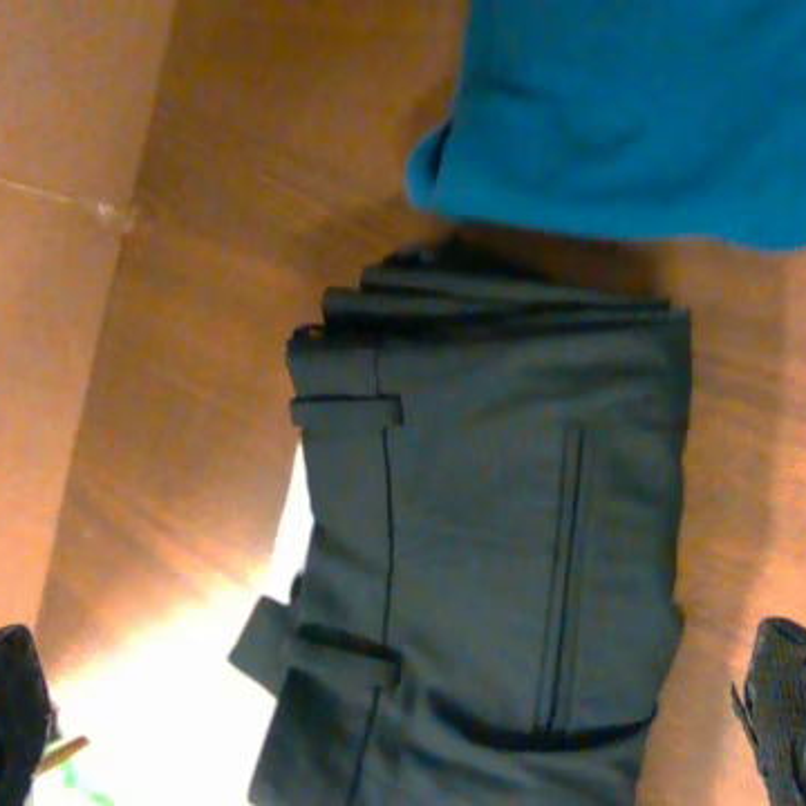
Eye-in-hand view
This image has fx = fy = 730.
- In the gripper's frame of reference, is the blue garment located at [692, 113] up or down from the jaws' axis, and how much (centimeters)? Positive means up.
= +5.0
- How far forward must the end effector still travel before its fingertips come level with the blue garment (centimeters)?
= 23.4
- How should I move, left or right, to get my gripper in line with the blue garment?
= right
